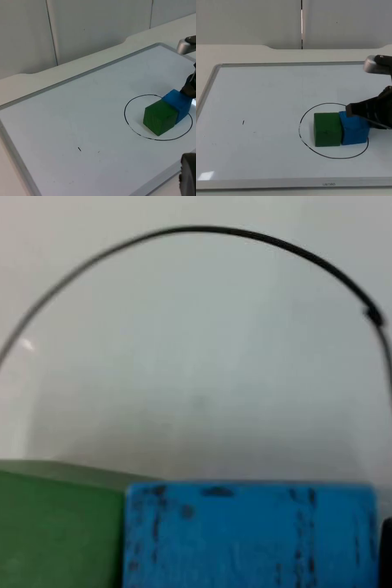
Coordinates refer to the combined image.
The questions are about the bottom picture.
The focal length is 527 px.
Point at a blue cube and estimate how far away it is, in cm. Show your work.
Pixel: (247, 545)
Edges: (125, 543), (377, 543)
Size in pixels = 377 − 125 = 252 px
Actual size ≈ 5.0 cm
Depth = focal length × actual size ÷ size in pixels = 527 × 5.0 ÷ 252 = 10.5 cm
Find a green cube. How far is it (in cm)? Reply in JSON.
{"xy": [27, 536], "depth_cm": 11.7}
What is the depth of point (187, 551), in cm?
10.6
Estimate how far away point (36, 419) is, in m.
0.180
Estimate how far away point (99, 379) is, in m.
0.176
